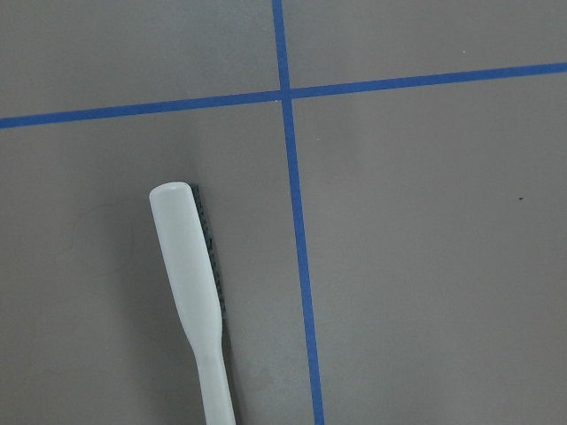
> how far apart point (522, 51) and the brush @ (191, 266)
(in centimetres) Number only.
39.4
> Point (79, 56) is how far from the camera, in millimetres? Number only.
408
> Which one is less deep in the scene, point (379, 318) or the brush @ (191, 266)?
brush @ (191, 266)
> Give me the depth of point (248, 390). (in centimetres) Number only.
41.7
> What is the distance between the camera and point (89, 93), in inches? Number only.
16.1
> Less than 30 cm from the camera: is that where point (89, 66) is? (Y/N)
N.
